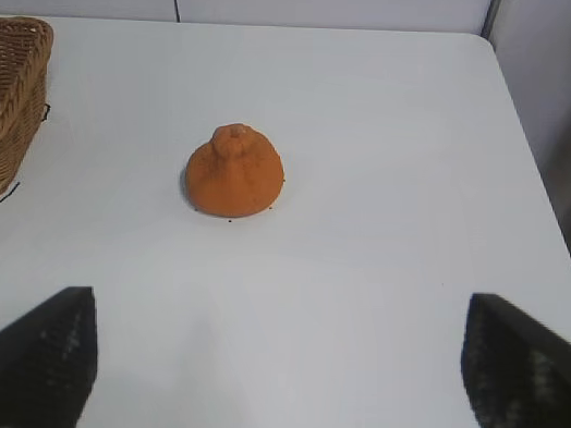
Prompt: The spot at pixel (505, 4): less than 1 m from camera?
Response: Yes.

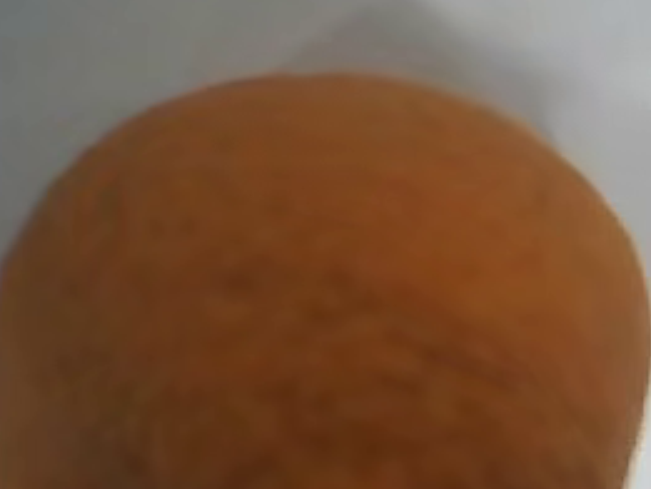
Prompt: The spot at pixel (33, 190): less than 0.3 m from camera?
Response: Yes.

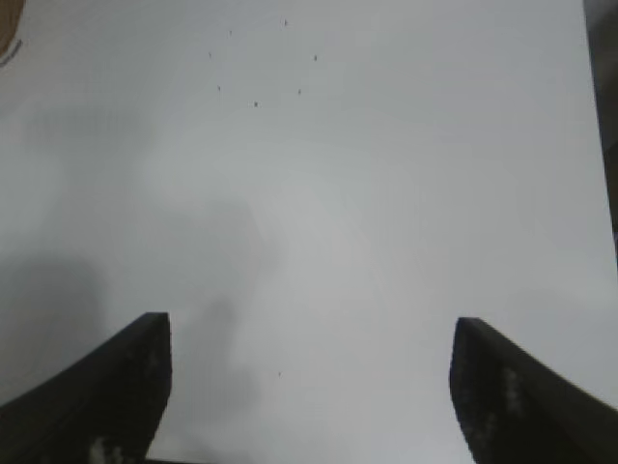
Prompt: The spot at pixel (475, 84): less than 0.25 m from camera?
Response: No.

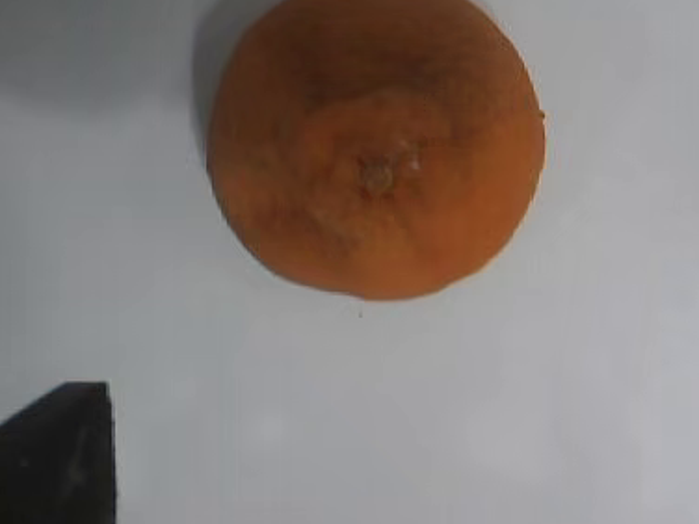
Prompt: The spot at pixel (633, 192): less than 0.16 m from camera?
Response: No.

